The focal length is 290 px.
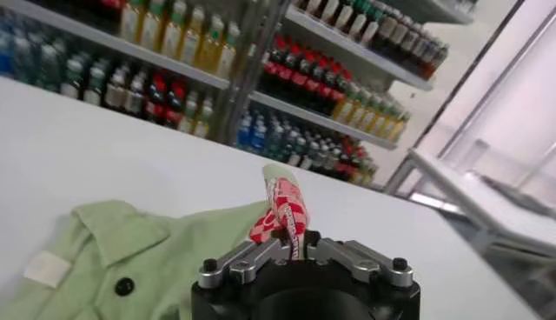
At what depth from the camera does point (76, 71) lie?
3.419 feet

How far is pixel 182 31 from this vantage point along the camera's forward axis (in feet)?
3.527

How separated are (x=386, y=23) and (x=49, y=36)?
4.510ft

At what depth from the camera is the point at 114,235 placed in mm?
293

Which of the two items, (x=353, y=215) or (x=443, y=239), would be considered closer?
(x=353, y=215)

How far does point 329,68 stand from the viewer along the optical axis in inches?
52.23

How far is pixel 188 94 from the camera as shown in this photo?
1.291m

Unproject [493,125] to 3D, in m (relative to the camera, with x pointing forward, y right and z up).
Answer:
(2.487, 1.892, 0.341)

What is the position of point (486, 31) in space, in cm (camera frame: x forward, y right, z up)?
(192.9, 141.5, 90.2)

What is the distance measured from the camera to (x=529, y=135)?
104.30 inches

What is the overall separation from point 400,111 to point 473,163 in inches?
17.70

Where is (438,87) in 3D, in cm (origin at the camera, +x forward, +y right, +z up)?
(208.7, 117.6, 56.6)

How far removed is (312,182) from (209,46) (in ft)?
2.623

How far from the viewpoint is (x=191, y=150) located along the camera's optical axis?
1.620 ft

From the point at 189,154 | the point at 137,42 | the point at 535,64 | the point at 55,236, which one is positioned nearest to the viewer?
the point at 55,236

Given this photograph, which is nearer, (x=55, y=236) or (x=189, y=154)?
(x=55, y=236)

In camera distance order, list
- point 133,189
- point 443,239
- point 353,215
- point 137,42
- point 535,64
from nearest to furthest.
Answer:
point 133,189
point 353,215
point 443,239
point 137,42
point 535,64

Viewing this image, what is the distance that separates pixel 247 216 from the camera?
15.72 inches

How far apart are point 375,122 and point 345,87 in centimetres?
27.2

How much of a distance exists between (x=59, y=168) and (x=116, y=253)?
145 millimetres

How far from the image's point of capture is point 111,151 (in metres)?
0.402

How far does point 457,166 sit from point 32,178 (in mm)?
1710

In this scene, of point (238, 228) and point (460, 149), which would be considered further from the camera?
point (460, 149)
